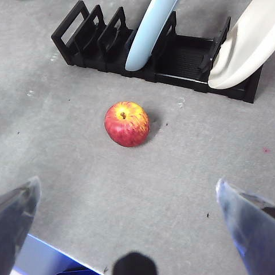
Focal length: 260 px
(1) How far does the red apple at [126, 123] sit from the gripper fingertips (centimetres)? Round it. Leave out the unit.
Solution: 27
